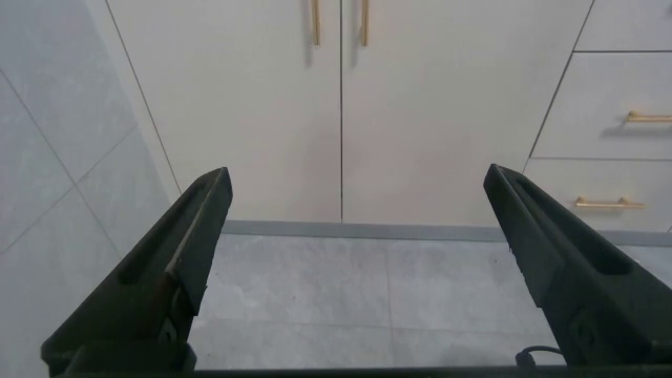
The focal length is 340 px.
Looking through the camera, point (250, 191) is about 0.834 m away.
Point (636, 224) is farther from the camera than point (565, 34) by 0.299 m.
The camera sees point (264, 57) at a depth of 0.617 m.
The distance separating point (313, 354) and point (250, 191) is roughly 0.402 m.
